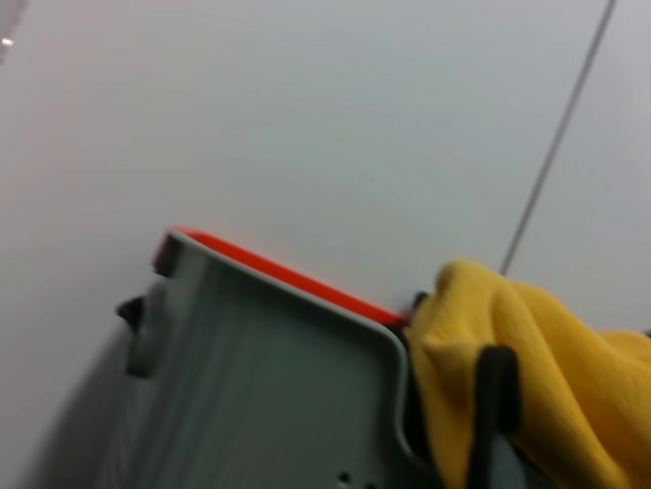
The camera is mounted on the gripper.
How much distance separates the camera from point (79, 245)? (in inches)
14.5

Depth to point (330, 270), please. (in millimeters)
406

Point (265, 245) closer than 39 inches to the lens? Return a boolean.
true

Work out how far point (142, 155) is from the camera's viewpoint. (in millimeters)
380

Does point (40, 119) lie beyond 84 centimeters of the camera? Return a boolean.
false

